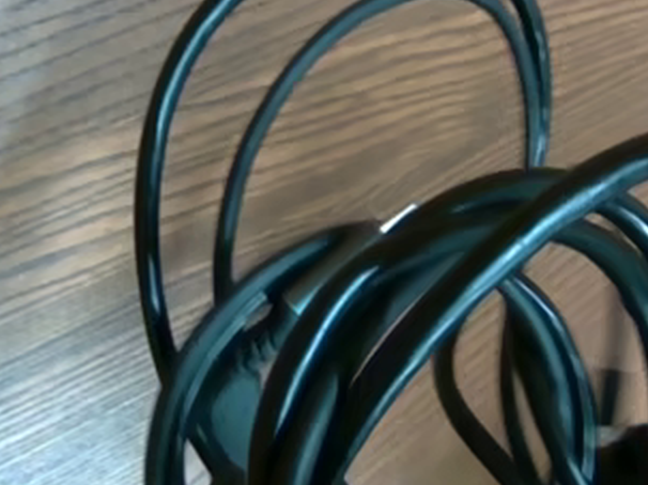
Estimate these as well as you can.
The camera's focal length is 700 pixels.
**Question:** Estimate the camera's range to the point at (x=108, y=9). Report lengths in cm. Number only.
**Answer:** 27.1

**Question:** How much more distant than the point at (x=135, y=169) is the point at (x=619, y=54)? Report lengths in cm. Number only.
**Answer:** 18.3

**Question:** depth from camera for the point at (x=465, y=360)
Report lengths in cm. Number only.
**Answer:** 43.8

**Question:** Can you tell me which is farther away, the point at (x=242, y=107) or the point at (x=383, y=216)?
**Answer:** point at (x=383, y=216)

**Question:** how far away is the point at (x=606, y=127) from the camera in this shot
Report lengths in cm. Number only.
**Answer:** 47.9

